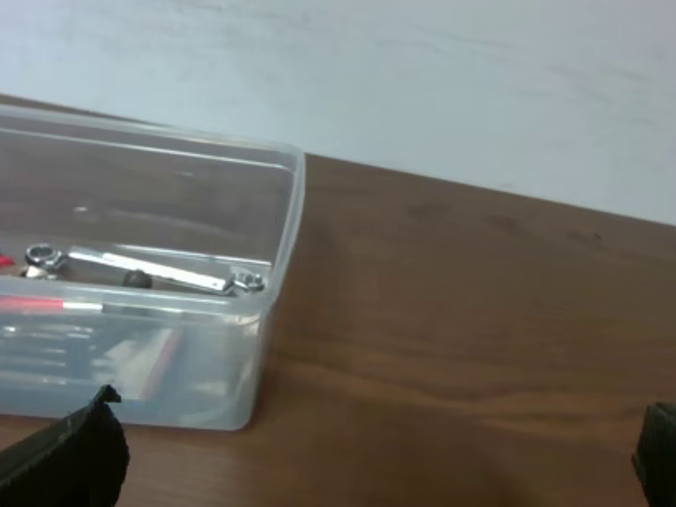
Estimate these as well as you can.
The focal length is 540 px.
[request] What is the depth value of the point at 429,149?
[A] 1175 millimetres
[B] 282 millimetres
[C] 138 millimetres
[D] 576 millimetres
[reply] [D]
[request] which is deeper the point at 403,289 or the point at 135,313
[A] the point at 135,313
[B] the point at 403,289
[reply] [B]
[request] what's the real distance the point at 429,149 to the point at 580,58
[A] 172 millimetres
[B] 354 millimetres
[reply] [A]
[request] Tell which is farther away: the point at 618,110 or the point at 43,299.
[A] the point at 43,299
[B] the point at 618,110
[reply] [B]
